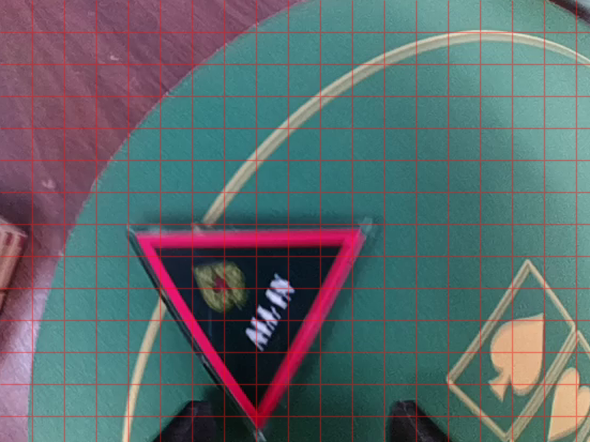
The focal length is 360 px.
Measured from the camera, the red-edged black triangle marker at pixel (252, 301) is 9.1 cm away.
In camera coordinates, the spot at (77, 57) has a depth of 10.8 cm.
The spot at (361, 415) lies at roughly 10.0 cm from the camera.
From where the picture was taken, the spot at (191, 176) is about 10.5 cm away.
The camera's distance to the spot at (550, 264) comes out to 11.9 cm.
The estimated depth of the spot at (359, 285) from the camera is 10.6 cm.
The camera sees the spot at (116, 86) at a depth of 10.8 cm.
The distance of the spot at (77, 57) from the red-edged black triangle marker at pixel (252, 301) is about 10.7 cm.
